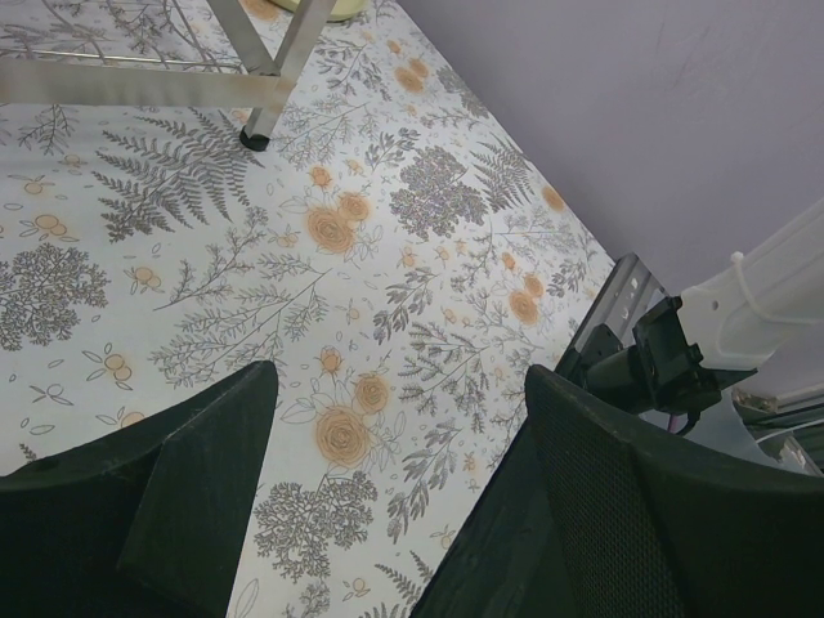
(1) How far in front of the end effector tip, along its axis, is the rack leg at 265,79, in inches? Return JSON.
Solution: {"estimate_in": 10.5}
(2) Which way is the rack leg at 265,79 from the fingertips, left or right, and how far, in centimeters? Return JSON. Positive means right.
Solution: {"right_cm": -9.5}
